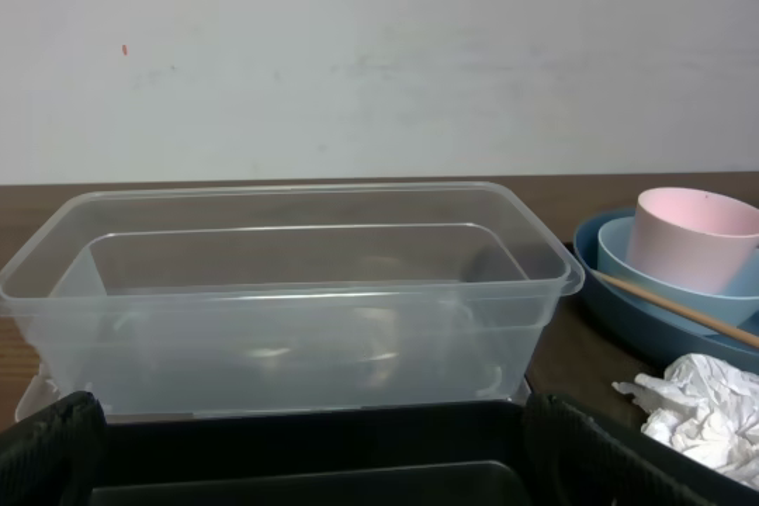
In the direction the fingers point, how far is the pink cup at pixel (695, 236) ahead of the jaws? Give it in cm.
20.3 centimeters.
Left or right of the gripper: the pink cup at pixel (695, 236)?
Right.
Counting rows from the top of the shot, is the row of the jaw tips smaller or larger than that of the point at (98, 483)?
Smaller.
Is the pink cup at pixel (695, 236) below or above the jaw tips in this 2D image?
Above.
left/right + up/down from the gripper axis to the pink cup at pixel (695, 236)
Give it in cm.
25.2 centimeters to the right, then 4.9 centimeters down.
